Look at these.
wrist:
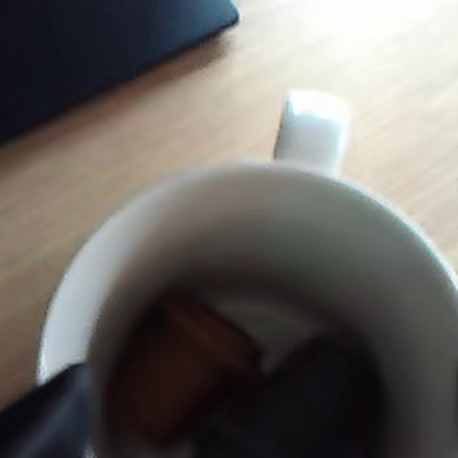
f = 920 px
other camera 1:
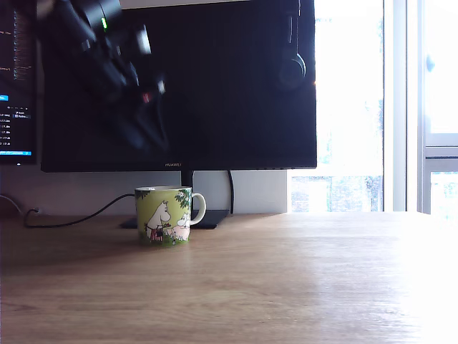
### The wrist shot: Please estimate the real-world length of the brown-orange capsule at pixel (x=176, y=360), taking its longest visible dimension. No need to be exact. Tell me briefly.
Around 4 centimeters, longest side.

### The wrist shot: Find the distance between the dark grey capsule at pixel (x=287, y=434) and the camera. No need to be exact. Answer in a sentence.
It's roughly 21 centimeters from the lens.

